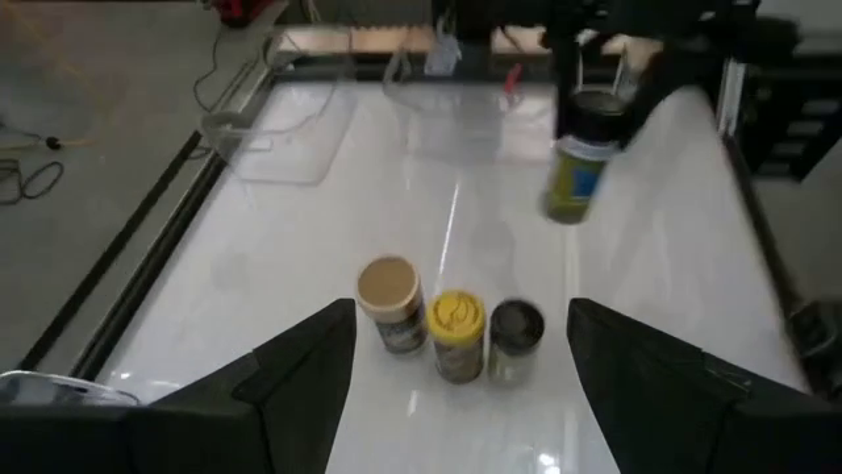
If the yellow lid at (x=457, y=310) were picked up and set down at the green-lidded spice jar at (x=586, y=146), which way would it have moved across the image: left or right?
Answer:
right
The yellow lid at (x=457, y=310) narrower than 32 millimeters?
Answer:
No
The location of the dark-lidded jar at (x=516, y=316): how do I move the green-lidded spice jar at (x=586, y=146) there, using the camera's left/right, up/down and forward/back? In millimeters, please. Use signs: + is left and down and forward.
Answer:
46, 133, 32
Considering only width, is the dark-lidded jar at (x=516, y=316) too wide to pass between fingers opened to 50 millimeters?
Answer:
No
